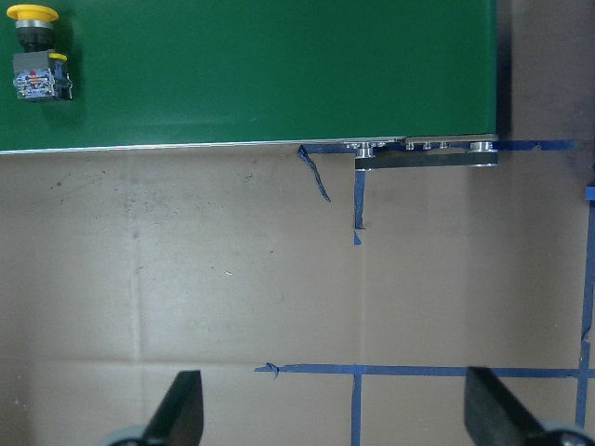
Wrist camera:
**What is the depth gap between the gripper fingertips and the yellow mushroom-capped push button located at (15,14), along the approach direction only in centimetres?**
24.4 centimetres

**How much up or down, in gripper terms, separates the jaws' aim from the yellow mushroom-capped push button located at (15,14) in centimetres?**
Up 21.7 centimetres

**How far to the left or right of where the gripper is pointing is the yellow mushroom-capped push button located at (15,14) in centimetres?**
Left 26.5 centimetres

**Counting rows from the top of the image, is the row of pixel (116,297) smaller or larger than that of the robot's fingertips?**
Smaller

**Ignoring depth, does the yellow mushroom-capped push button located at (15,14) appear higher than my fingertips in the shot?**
Yes

